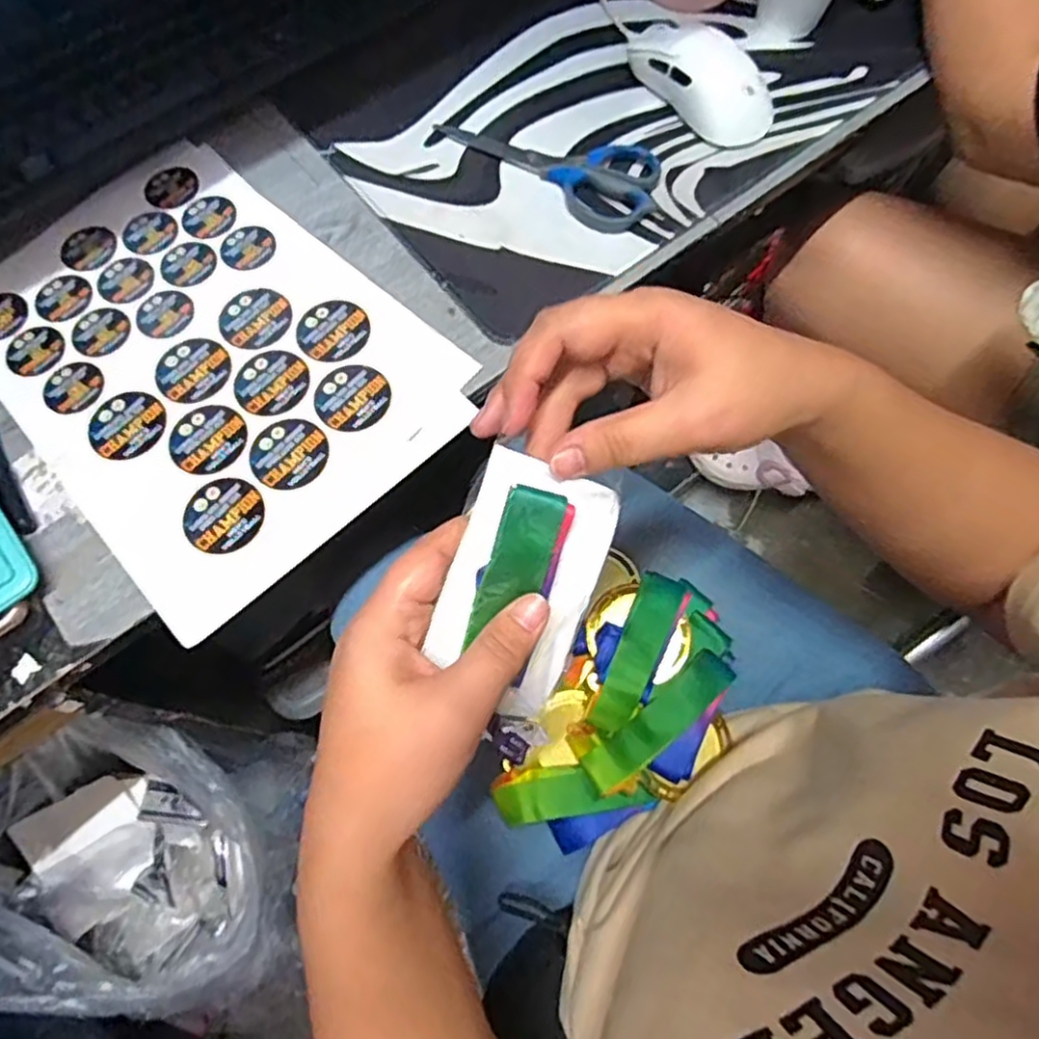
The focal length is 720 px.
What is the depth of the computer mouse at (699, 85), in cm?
49.5
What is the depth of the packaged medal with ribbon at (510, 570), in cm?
29.9
